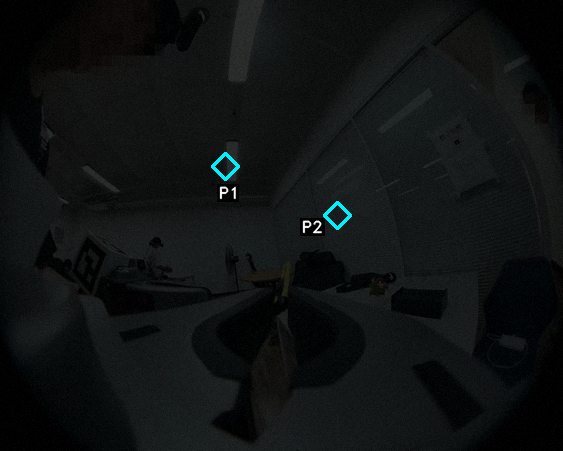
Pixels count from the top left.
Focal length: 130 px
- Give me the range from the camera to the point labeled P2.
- 1.55 metres
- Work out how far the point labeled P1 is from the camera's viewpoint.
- 3.36 metres
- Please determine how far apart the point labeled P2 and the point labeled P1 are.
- 3.22 metres
